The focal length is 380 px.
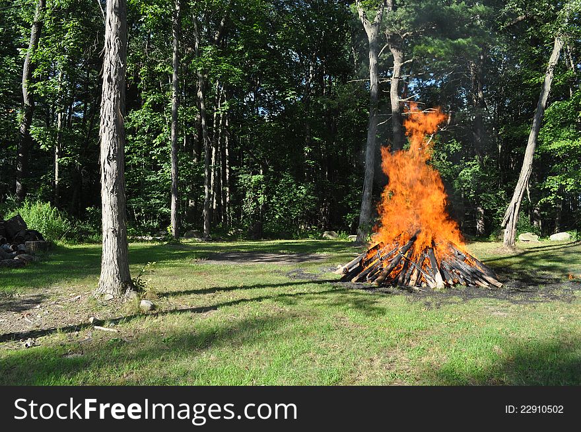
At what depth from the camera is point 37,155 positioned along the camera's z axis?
26750 millimetres

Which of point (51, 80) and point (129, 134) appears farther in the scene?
point (129, 134)

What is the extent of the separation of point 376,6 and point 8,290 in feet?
52.7

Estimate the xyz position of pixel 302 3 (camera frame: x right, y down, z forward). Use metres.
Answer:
(0.87, -15.19, 27.47)

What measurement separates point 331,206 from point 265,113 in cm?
804

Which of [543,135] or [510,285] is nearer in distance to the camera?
[510,285]

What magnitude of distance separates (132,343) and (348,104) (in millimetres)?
17429

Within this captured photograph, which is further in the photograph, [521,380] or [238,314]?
[238,314]

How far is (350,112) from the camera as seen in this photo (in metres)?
21.5

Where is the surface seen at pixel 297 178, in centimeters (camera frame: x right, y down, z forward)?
(47, -259, 2622)

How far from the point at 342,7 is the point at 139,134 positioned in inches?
644

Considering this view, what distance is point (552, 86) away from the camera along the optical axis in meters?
19.6

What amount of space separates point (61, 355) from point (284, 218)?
19680mm

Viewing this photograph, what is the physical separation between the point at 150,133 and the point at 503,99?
79.4ft

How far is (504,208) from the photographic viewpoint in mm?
23172

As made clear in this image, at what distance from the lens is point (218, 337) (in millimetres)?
4746

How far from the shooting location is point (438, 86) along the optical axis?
85.4 feet

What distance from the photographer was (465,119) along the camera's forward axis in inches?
914

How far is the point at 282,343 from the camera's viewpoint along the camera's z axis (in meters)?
4.49

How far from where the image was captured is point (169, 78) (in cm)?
2341
